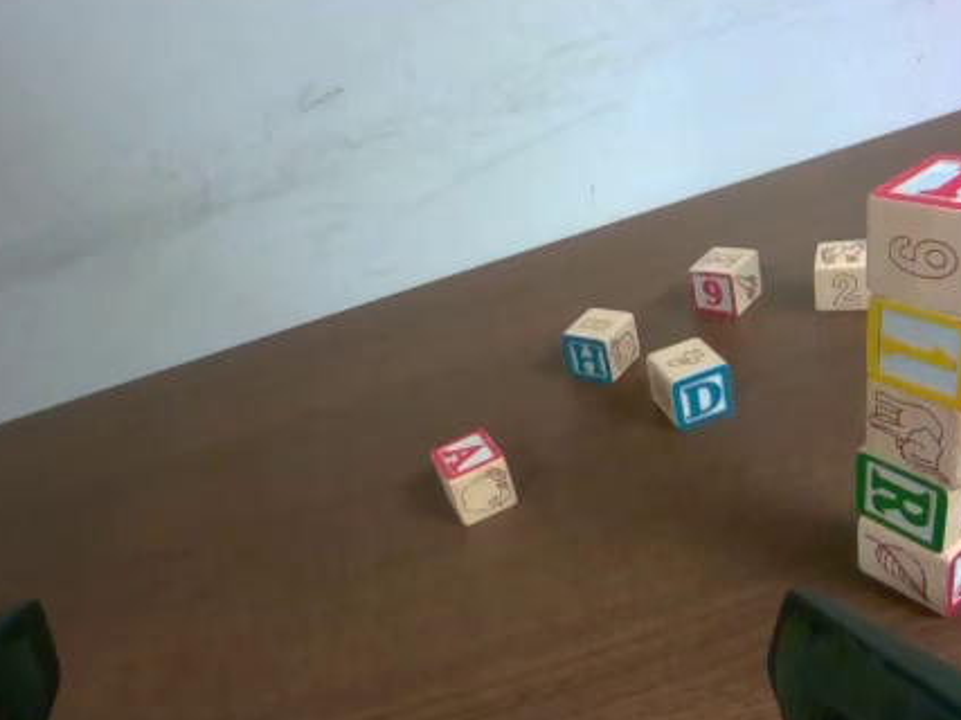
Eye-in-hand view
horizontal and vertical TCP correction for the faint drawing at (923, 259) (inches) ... 5.3 to the right, 0.6 up
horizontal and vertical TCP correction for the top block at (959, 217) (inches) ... 5.3 to the right, 1.1 up
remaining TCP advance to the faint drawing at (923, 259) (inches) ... 4.5
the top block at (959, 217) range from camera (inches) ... 7.0
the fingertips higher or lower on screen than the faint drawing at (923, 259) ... lower
